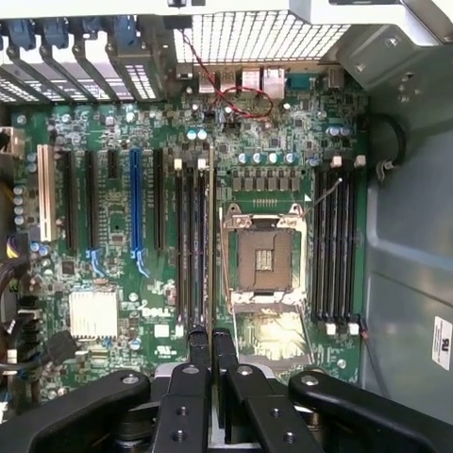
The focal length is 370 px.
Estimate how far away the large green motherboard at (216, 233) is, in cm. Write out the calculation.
True size ≈ 30.6 cm
Edge pixels: (29, 244), (365, 225)
Apparent size = √((365 − 29)² + (244 − 225)²) = 337 px
Distance = focal length × true size ÷ apparent size = 370 × 30.6 ÷ 337 = 33.6 cm
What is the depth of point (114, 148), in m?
0.337
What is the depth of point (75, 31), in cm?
22.1
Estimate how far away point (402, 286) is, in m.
0.275
